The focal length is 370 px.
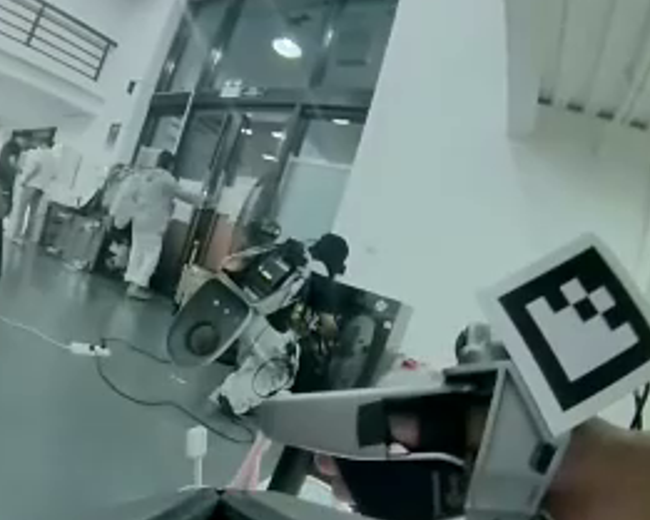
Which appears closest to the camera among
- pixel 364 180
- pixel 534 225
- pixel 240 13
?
pixel 534 225

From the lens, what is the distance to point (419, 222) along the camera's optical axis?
309.5cm

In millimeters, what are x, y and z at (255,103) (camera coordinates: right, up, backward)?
(-726, 1811, -4176)

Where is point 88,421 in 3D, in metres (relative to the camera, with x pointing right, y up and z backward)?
(-0.865, -0.610, -1.131)

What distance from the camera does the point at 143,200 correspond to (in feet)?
13.503

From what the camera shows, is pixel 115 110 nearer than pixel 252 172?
No

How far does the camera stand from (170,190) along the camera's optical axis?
4185 mm

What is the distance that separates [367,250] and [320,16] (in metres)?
3.055

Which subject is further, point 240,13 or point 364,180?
point 240,13

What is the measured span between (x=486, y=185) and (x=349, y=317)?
61.03 inches

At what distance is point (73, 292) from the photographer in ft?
9.101

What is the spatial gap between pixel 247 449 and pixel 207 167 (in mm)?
3593

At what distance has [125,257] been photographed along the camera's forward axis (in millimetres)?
4065

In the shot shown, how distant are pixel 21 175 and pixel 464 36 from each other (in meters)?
5.850

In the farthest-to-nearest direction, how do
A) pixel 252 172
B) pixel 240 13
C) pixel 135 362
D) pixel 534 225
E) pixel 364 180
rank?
pixel 240 13, pixel 252 172, pixel 364 180, pixel 534 225, pixel 135 362

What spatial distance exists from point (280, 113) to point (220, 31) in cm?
195.1

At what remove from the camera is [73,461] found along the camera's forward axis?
0.885 meters

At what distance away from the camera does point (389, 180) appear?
324.4 centimetres

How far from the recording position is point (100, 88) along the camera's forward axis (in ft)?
16.559

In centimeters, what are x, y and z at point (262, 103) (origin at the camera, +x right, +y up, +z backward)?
(-63.6, 178.7, -414.3)

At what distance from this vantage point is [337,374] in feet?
7.623

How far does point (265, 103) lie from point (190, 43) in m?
2.140
